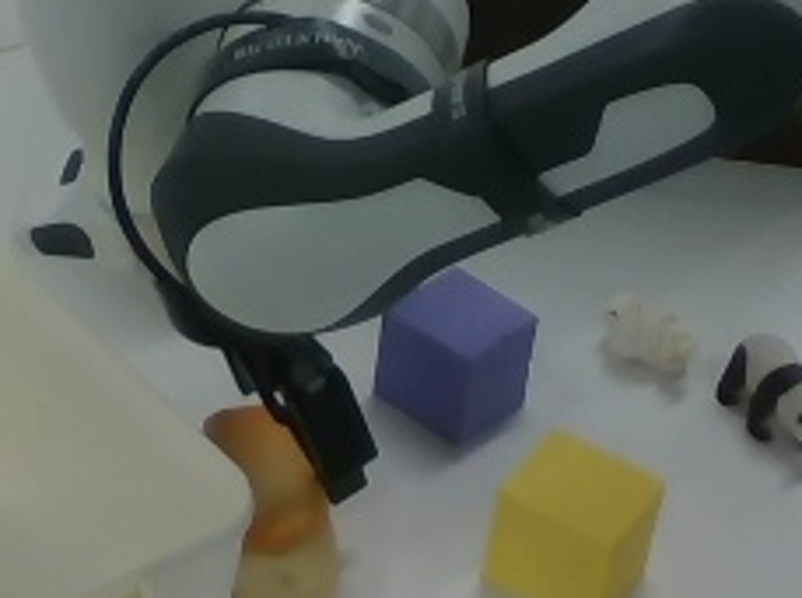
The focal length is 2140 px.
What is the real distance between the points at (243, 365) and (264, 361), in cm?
1.6
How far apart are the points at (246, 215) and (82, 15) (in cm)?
11.9
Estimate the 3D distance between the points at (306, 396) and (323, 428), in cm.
2.0
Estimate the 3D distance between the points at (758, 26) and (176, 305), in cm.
36.2
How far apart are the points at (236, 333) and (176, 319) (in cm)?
3.1
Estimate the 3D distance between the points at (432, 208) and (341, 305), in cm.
6.0
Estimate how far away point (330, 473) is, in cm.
99.0
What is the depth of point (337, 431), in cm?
98.0
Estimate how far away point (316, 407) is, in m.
0.969
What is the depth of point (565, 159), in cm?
72.6
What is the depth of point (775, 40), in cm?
69.0
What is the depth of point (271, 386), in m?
1.013
